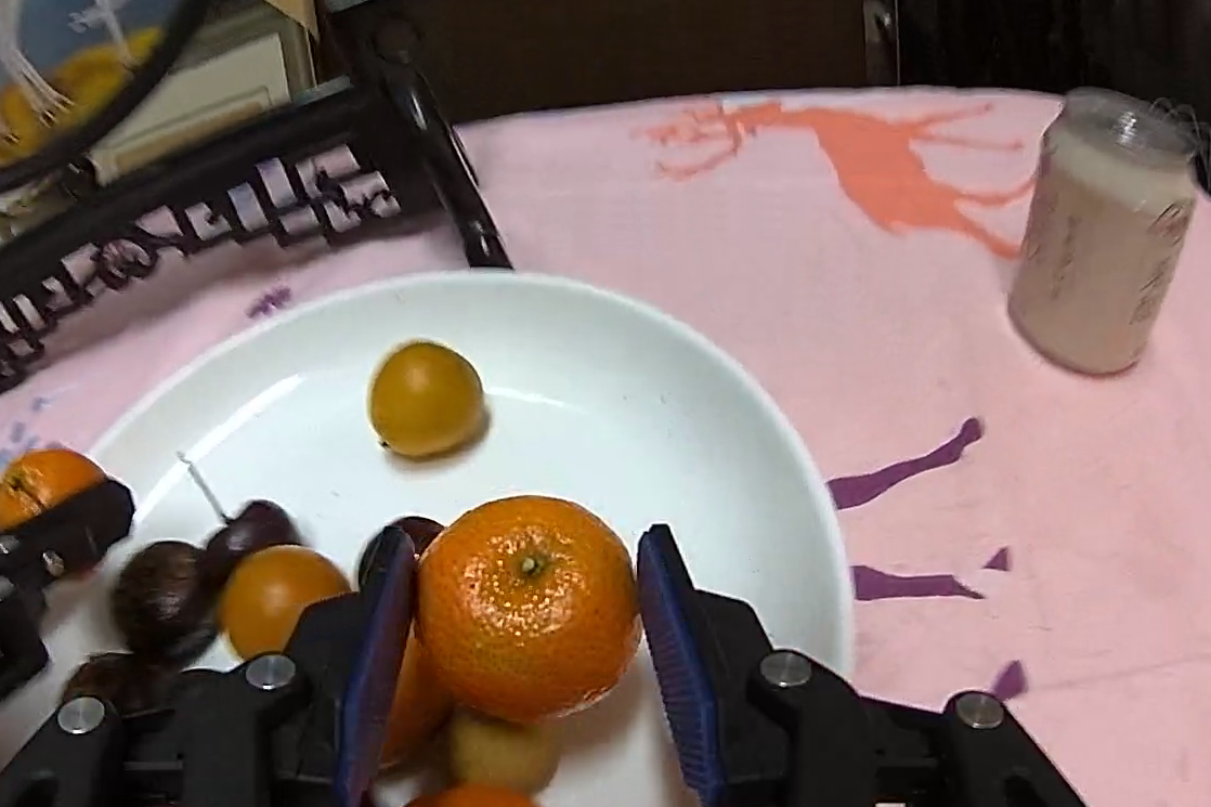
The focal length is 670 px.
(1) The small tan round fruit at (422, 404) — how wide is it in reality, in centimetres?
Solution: 3.7
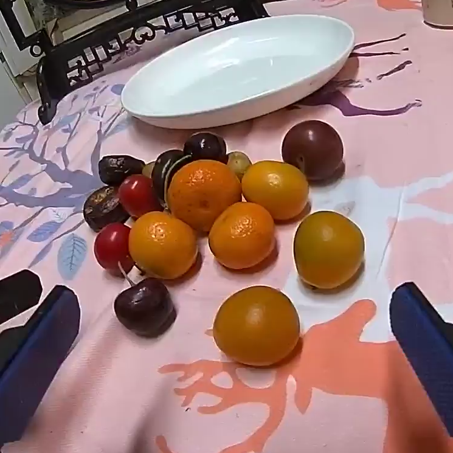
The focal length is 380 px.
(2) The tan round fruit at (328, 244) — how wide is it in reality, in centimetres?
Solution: 3.4
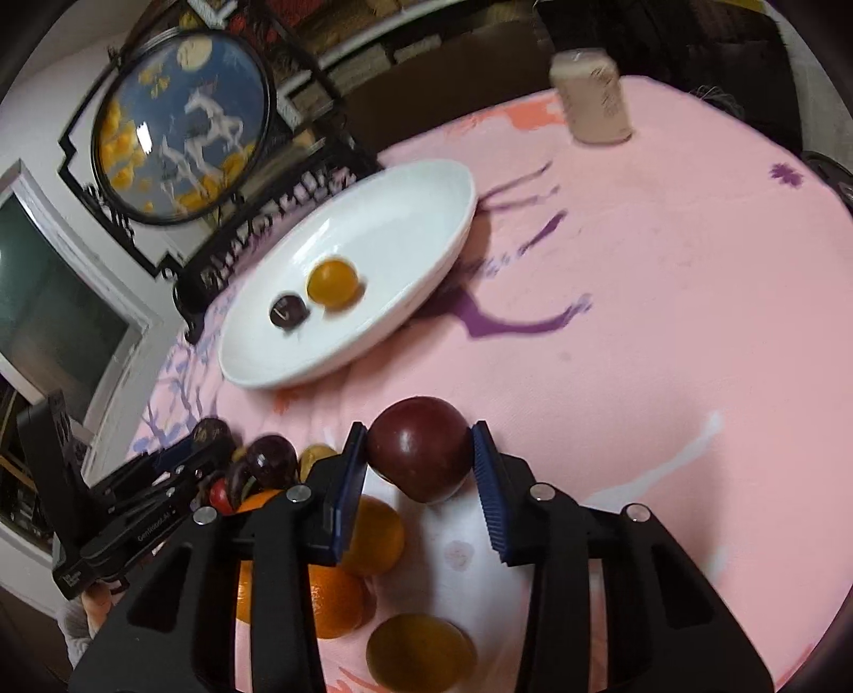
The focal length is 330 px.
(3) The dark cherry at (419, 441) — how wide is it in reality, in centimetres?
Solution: 3.8
